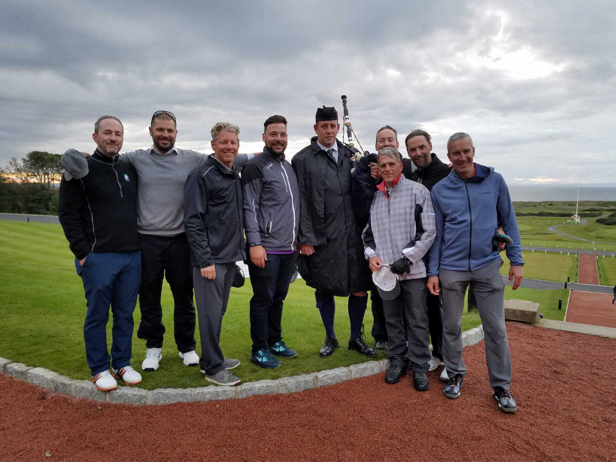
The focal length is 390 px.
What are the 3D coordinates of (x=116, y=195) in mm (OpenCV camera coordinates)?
(-1919, -357, 3873)

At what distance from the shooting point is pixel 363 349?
15.9ft

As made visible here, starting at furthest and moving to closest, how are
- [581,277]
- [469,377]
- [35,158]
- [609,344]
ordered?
[581,277], [35,158], [609,344], [469,377]

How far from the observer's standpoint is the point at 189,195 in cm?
384

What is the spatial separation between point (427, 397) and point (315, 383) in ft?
3.87

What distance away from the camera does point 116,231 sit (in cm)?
385

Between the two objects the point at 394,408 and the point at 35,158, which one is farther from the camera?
the point at 35,158

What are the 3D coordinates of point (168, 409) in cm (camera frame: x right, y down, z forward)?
(-135, 172, 373)

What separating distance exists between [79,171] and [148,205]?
0.73 metres

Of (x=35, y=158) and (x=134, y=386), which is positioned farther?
(x=35, y=158)

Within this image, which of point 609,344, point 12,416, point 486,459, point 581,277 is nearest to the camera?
point 486,459

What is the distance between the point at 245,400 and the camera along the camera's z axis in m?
3.89

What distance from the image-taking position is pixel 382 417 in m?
3.62

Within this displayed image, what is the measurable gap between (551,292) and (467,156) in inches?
2044

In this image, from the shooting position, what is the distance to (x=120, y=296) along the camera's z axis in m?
4.03

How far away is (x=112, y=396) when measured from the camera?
3.86 m

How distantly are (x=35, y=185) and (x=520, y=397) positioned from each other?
171ft

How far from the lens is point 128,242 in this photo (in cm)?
392

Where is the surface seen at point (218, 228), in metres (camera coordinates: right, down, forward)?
(-0.92, -0.03, 3.95)

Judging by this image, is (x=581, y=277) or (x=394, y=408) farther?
(x=581, y=277)

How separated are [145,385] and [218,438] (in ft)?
3.93

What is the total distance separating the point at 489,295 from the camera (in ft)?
12.6

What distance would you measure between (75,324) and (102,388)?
2.68 m
